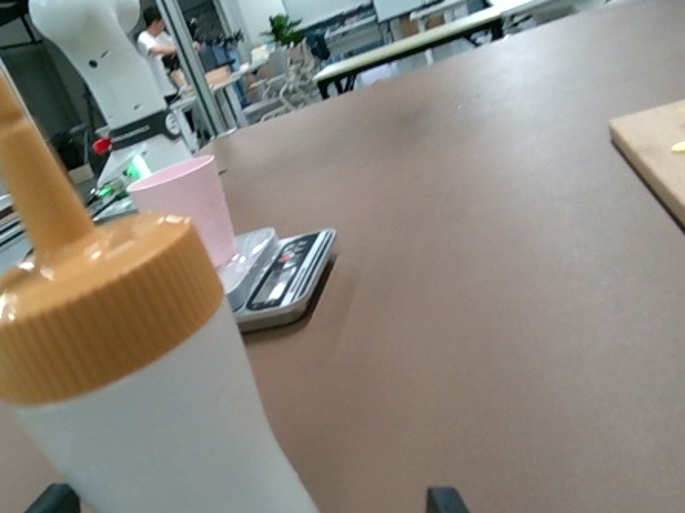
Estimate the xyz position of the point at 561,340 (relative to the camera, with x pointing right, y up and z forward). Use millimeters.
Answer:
(114, -44, 318)

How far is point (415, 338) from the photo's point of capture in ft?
1.196

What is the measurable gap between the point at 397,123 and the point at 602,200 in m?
0.565

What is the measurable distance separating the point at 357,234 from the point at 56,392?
1.551ft

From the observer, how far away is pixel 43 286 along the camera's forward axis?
102 millimetres

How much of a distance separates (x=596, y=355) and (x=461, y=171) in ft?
1.222

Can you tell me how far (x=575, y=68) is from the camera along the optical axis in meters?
0.920

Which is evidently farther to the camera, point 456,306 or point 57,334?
point 456,306

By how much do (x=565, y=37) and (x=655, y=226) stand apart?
0.954 metres

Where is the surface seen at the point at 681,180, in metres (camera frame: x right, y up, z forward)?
(0.223, 0.050, 0.410)

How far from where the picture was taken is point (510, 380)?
0.984 feet

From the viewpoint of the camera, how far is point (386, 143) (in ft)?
2.903

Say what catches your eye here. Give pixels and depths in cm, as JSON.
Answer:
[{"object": "bottle", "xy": [188, 481], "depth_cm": 11.6}]

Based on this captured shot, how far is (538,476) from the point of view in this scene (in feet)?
0.781

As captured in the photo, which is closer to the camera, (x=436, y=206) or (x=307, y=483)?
(x=307, y=483)

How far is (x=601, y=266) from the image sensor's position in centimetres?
37.4

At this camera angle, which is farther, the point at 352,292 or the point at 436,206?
the point at 436,206

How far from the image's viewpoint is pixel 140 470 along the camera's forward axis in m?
0.111
